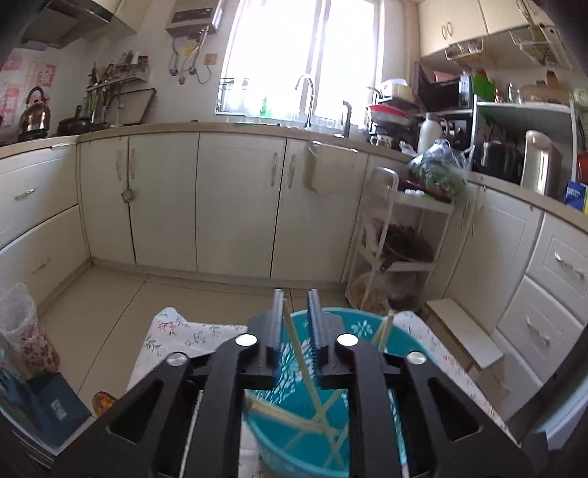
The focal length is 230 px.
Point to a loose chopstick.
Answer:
(301,359)

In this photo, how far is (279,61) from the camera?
1.214 meters

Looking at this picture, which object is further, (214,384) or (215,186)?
(215,186)

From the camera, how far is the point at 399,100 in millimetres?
1089

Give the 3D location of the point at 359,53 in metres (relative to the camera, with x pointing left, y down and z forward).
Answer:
(-0.507, -1.412, 1.231)

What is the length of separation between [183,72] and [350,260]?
1601mm

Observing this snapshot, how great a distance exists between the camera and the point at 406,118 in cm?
106.3

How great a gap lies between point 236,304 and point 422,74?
5.892 feet

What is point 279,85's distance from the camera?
127.6cm

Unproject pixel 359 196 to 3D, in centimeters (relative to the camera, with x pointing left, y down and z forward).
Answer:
(-31.1, -19.7, 99.9)

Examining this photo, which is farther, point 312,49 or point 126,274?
point 312,49

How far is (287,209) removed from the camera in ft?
3.251

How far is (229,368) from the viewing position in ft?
0.201

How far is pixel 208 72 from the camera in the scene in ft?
3.706

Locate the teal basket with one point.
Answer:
[411, 342]

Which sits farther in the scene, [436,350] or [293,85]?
[293,85]

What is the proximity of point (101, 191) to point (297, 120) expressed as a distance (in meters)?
1.244

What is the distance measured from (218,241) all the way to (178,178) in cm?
34.8

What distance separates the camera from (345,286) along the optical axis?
1.197m
